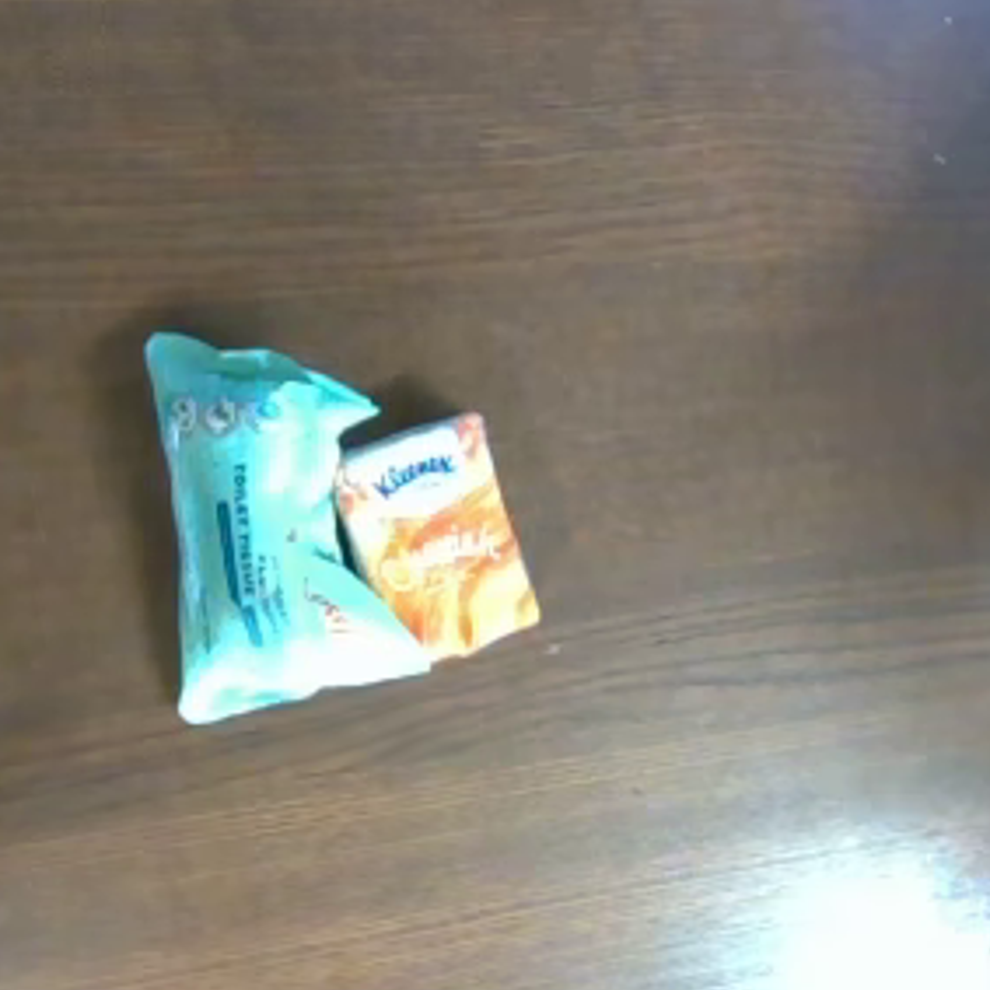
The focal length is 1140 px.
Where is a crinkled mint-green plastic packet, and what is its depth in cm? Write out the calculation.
Position in the image: (288, 627)
Endpoints: (273, 355), (304, 693)
Apparent size = √((304 - 273)² + (693 - 355)²) = 339 px
True size ≈ 10.9 cm
Depth = focal length · true size / apparent size = 1140 · 10.9 / 339 = 36.7 cm
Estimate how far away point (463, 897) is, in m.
0.41
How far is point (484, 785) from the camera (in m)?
0.41
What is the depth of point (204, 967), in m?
0.40
